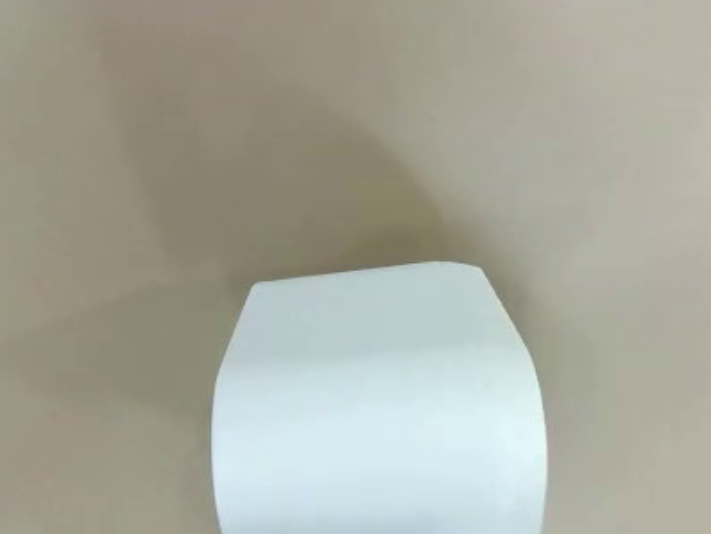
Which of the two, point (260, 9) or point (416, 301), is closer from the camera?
point (416, 301)

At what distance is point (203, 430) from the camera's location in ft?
0.602

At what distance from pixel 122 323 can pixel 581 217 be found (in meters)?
0.125

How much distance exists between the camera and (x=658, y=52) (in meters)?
0.145

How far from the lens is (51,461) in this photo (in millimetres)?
187

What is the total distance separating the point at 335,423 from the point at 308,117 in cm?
8.6

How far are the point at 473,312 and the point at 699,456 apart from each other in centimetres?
15.1

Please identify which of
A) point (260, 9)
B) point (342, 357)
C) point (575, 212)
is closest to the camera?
point (342, 357)

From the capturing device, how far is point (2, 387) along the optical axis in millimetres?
174

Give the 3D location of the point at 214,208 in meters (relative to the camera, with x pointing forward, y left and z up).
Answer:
(0.156, 0.034, 0.014)

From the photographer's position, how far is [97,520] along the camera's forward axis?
0.650 feet

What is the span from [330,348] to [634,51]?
11.0 centimetres

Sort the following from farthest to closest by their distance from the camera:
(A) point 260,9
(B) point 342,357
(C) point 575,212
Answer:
1. (C) point 575,212
2. (A) point 260,9
3. (B) point 342,357

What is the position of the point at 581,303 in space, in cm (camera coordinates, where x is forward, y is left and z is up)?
(17.2, -6.2, -0.9)

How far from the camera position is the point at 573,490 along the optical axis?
0.660 ft

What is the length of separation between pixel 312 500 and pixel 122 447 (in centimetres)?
12.5

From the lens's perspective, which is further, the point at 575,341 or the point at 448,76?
the point at 575,341

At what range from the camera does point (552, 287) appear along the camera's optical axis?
17.0 cm

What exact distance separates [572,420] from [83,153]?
0.519ft

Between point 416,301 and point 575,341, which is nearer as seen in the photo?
point 416,301

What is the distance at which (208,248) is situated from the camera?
160 mm

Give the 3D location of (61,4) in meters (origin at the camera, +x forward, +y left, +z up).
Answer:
(0.133, 0.067, 0.062)

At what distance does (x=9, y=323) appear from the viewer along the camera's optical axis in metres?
0.166
